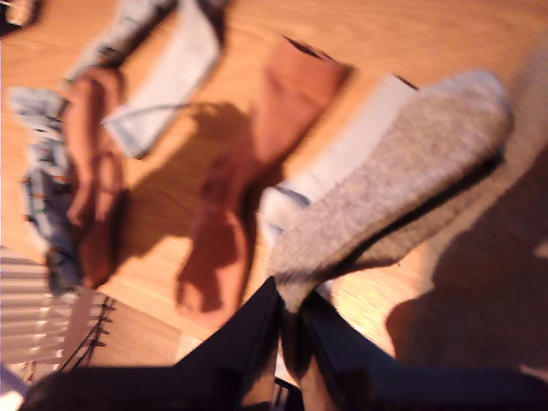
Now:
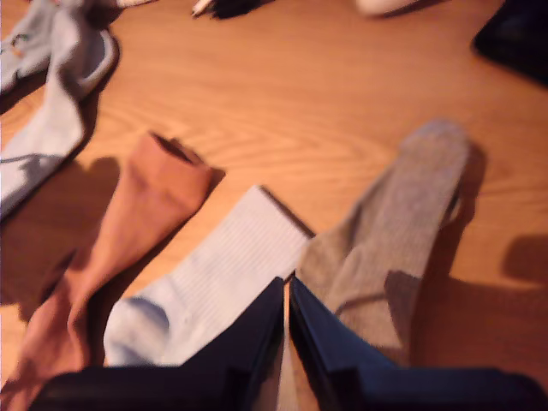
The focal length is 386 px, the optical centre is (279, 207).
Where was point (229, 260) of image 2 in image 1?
[365, 150]
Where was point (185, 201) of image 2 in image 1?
[318, 99]
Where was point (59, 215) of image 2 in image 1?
[205, 127]
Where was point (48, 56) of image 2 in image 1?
out of view
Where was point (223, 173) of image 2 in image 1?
[353, 68]
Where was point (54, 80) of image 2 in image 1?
[190, 2]
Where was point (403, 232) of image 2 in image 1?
out of view
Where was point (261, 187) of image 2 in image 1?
[393, 75]
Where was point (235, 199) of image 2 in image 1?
[366, 92]
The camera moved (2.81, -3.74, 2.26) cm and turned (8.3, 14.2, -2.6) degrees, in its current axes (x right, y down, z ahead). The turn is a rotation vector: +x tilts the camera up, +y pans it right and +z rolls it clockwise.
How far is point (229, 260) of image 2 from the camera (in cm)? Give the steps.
In image 1: (365, 150)
Lens distortion: small
With the camera's turn undone = (365, 150) rotated by (-8.3, -14.2, 2.6) degrees = (269, 209)
Disparity in y = 209 - 260 = -51 px
Pixels from centre = 209 - 207 = 2 px
Depth = (focal length * move down - pixels from centre * move ahead) / disparity = (386 * (-3.74) - 2 * 2.26) / (-51) = (-1443.64 - 4.52) / (-51) = -1448.16 / (-51) = 28.4 cm
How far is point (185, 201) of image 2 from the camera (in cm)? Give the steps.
In image 1: (318, 99)
Lens distortion: small
With the camera's turn undone = (318, 99) rotated by (-8.3, -14.2, 2.6) degrees = (225, 157)
Disparity in y = 157 - 201 = -44 px
Pixels from centre = 157 - 207 = -50 px
Depth = (focal length * move down - pixels from centre * move ahead) / disparity = (386 * (-3.74) - (-50) * 2.26) / (-44) = (-1443.64 - (-113)) / (-44) = -1330.64 / (-44) = 30.2 cm
